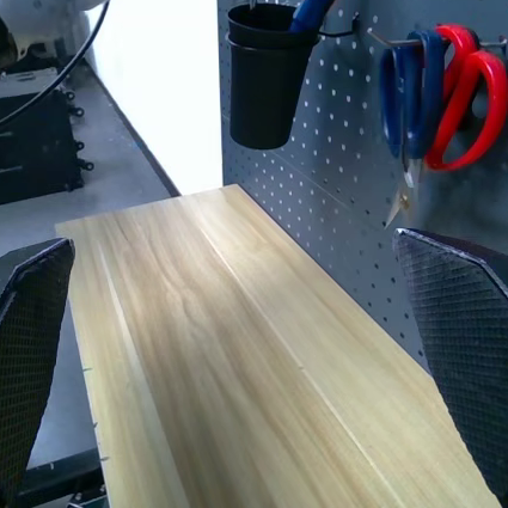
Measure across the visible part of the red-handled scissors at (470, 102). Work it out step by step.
Actual size ≈ 7.5 cm
Edge pixels: (465, 165), (476, 36)
Size in the image = √((476 - 465)² + (165 - 36)²) = 129 px
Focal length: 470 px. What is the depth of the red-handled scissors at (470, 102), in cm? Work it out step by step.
Depth = focal length · actual size / size in the image = 470 · 7.5 / 129 = 27.3 cm
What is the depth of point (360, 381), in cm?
40.7
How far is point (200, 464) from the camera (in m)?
0.352
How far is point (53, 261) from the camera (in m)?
0.088
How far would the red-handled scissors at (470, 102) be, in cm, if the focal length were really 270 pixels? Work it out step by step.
Depth = focal length · actual size / size in the image = 270 · 7.5 / 129 = 15.7 cm
